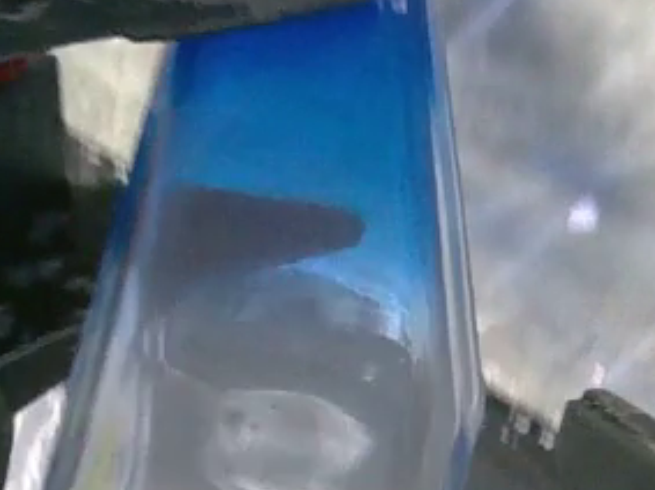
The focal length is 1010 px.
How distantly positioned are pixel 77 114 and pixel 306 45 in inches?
12.52

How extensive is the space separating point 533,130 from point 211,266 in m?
0.216

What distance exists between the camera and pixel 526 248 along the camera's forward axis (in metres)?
0.362

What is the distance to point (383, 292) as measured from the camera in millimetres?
169

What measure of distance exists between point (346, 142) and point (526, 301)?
18.6 centimetres

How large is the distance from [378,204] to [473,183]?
198 mm

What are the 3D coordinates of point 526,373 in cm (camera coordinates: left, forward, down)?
(-7.2, 36.2, 4.6)

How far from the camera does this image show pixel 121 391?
0.505ft

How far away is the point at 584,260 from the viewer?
0.349m

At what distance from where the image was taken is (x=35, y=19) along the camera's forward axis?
0.617 feet

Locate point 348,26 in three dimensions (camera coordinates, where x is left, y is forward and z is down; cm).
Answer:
(-0.4, 21.8, -4.7)

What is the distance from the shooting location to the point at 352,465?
0.149 m

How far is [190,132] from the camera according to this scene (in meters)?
0.190

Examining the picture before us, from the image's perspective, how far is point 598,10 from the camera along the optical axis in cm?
34.6

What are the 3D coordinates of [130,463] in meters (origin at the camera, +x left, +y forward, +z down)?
(0.029, 0.147, 0.032)

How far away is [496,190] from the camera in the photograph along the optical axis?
369mm

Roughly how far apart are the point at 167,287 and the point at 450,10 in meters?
0.244

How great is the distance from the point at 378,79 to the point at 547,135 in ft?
0.538
